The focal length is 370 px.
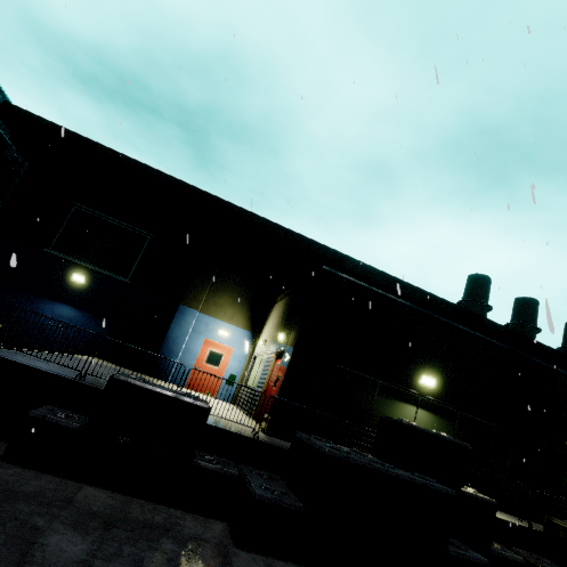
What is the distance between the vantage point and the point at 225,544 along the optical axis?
587 cm

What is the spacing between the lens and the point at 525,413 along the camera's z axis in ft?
39.0

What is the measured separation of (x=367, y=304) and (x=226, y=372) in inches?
355

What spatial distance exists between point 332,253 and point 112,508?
15.7 metres

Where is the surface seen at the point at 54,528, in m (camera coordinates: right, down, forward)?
(-2.89, 3.12, 4.72)

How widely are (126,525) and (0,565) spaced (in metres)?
1.90

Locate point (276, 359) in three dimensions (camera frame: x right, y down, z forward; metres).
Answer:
(-0.22, 2.82, 13.26)

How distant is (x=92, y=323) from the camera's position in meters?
17.0

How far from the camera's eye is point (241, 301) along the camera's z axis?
18.6 m

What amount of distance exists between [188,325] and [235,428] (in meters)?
9.46

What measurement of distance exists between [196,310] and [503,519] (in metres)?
13.9

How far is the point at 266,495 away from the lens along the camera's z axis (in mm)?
6210

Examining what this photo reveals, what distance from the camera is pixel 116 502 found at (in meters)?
6.09

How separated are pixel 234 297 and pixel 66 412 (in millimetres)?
11841

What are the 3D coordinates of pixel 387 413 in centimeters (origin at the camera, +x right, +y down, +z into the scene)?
(320, 402, 1103)

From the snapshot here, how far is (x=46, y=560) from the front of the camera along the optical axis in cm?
405

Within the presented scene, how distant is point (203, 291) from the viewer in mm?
18065

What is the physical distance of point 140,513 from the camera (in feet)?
19.6

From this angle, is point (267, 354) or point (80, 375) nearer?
point (80, 375)
